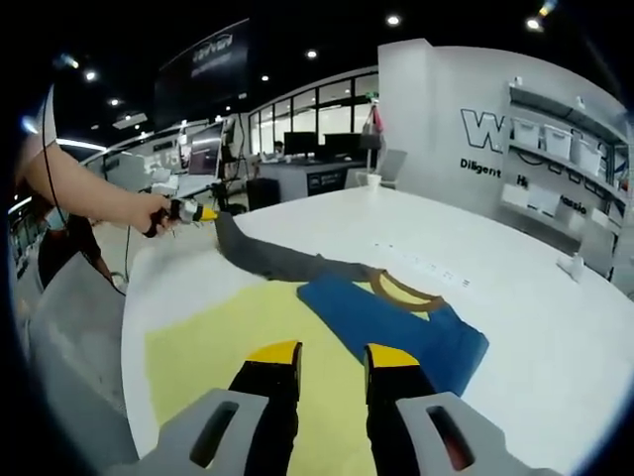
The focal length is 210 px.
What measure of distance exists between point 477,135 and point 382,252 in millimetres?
2386

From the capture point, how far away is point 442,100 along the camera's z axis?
70.33 inches

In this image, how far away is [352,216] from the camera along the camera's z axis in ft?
2.224

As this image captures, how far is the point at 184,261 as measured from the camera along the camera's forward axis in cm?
43.6

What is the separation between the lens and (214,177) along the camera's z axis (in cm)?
67.3

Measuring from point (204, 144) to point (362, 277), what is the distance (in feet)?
2.761

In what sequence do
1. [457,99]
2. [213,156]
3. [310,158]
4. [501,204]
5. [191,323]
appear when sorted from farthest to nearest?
[310,158] → [457,99] → [501,204] → [213,156] → [191,323]

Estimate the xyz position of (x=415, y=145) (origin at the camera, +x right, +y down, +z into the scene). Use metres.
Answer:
(1.060, -1.256, 2.195)

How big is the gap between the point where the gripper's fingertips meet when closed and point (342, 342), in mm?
146

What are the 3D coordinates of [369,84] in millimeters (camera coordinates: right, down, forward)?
(715, -2914, 2867)

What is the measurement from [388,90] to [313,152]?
56.69 inches

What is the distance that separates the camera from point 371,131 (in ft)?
7.690

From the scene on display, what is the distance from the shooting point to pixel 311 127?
166.13 inches

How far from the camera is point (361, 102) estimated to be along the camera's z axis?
315.2cm

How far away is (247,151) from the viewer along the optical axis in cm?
534.2

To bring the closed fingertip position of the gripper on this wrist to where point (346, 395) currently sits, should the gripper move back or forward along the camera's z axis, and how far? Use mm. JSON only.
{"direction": "forward", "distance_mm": 61}

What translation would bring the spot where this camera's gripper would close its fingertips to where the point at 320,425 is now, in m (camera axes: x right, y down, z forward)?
(-0.020, 0.124, 0.028)

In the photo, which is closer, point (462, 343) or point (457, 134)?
point (462, 343)

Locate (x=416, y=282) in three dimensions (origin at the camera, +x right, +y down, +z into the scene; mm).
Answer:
(165, 64, 367)

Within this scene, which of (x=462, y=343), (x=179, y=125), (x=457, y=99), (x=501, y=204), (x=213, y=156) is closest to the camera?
(x=462, y=343)

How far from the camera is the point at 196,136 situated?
29.75 inches

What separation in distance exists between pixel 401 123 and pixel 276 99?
4.236 metres

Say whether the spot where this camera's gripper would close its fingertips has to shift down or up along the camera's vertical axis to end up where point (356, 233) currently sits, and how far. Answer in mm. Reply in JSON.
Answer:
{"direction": "up", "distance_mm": 94}

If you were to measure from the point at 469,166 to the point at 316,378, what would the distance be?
2628 millimetres

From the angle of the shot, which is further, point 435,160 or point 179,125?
point 179,125

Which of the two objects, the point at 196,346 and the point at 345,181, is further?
the point at 345,181

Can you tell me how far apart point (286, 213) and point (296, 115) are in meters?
4.900
